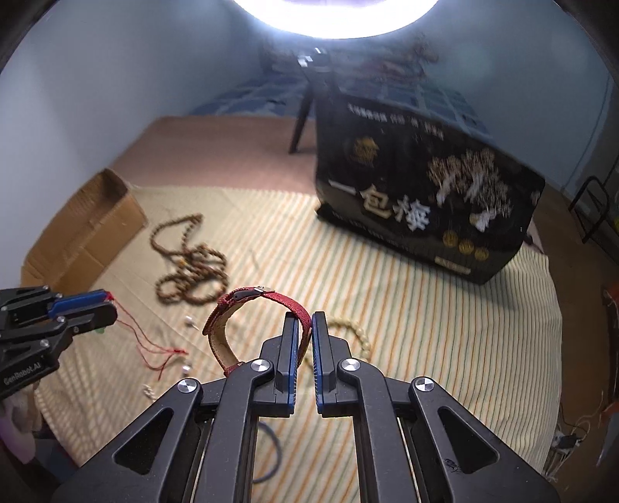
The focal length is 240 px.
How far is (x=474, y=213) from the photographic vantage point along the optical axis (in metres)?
0.185

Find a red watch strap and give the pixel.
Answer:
[247, 305]

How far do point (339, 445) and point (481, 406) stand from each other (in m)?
0.149

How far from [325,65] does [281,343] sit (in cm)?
30.2

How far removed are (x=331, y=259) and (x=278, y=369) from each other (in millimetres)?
185

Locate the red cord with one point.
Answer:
(151, 344)

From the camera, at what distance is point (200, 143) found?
1.393 ft

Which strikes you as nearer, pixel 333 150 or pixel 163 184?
pixel 333 150

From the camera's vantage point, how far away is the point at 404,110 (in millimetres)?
172

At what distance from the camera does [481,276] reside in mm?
214

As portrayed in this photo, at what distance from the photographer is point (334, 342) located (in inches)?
3.75

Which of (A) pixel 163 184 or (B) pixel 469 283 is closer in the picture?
(B) pixel 469 283

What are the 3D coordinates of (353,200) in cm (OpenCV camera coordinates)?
(5.1, -6.0, 24.1)

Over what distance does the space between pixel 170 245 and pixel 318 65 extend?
29.5 centimetres

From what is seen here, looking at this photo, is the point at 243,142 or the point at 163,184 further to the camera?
the point at 243,142

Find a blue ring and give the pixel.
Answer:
[270,453]

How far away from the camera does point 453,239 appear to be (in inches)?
8.07

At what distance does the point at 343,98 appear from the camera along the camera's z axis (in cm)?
19.2

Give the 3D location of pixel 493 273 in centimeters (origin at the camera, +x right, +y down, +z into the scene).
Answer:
(20.8, 1.8, 20.0)

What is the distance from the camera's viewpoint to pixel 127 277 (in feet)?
0.807
